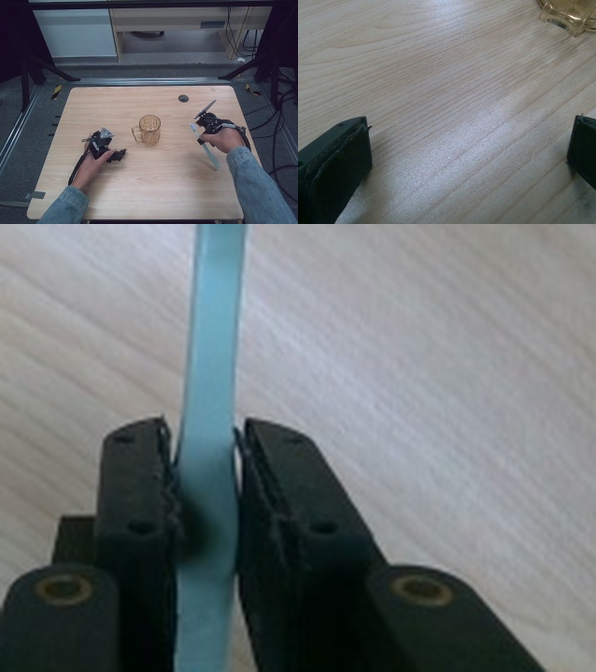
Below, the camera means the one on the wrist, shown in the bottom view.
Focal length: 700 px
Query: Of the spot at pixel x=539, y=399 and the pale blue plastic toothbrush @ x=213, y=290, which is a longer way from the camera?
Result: The spot at pixel x=539, y=399
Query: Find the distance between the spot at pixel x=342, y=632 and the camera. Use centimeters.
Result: 7.9cm
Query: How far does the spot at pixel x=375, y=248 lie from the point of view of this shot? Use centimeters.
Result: 17.6cm
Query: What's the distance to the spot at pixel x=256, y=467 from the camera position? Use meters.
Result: 0.095m
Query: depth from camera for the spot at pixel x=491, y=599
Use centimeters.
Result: 18.6cm
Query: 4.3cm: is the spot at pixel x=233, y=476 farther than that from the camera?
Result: Yes
